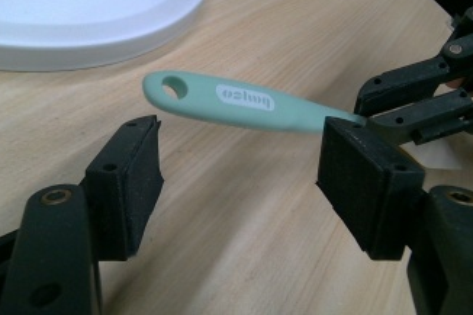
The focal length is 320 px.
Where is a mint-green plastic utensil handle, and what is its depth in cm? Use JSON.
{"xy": [198, 96], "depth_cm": 8.5}
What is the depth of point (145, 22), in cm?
13.5
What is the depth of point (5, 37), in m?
0.103
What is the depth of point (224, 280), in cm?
10.9
